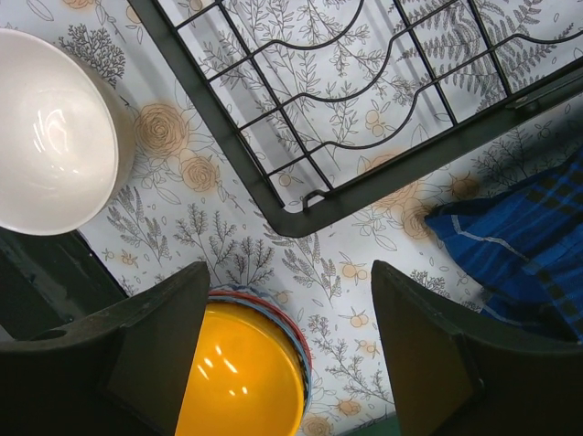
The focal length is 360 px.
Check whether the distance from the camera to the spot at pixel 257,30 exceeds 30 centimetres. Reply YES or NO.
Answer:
NO.
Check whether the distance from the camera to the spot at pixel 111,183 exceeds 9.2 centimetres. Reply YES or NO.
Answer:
YES.
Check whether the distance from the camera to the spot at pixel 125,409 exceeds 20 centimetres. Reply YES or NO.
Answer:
NO.
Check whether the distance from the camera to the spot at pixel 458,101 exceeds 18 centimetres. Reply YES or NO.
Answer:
YES.
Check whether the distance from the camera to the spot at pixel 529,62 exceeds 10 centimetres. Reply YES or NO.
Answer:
YES.
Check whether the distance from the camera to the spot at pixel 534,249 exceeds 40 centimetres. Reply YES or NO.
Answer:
NO.
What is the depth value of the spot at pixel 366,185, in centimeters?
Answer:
That's 23.3 centimetres.
